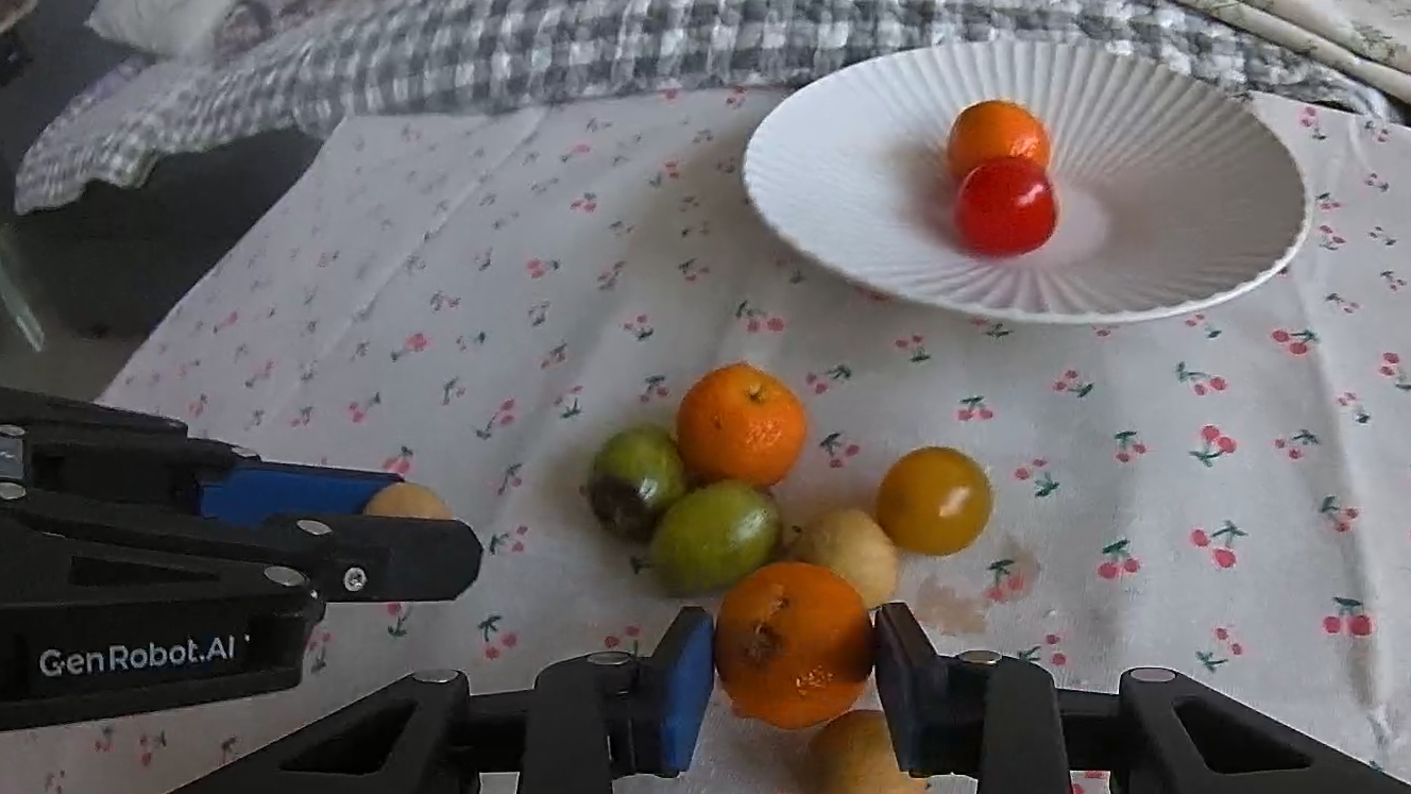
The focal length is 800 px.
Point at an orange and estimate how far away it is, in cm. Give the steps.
Position in the image: (793, 630)
Opposite edges: (794, 562), (794, 728)
Size in the image = 728 - 562 = 166 px
Actual size: about 2.9 cm
Depth = focal length * actual size / size in the image = 800 * 2.9 / 166 = 14.0 cm
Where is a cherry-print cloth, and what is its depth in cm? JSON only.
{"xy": [1359, 496], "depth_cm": 19.5}
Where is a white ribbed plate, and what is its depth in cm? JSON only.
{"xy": [1182, 199], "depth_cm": 27.6}
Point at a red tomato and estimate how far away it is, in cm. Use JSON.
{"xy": [1005, 204], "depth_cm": 26.5}
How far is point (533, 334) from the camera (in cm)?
30.1
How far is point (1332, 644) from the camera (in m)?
0.167
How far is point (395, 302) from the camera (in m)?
0.333
